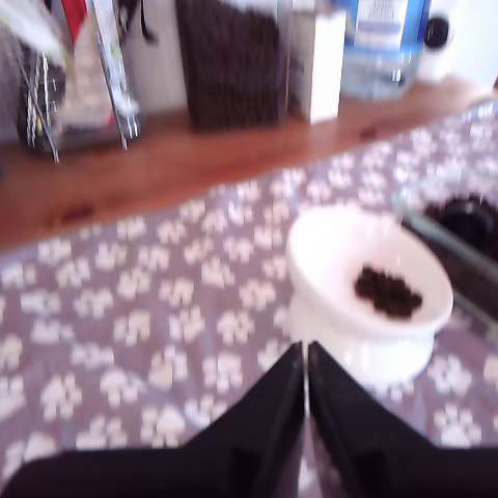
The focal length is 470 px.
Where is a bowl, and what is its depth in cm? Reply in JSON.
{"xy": [365, 296], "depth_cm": 36.8}
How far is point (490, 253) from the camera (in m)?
0.411
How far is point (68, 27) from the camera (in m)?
0.535
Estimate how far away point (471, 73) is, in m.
0.898
